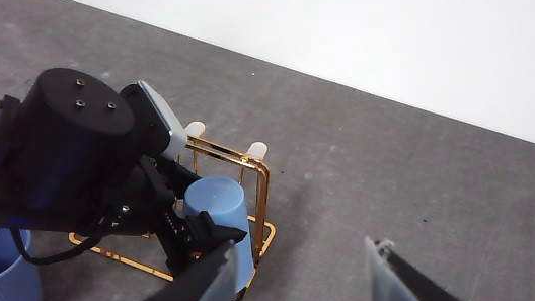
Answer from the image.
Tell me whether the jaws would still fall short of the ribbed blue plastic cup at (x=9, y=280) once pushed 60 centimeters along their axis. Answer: No
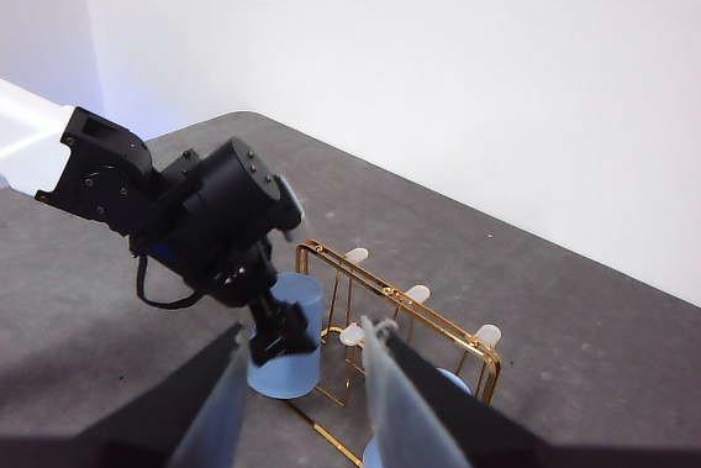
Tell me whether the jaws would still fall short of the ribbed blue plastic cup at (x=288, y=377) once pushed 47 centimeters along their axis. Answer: No
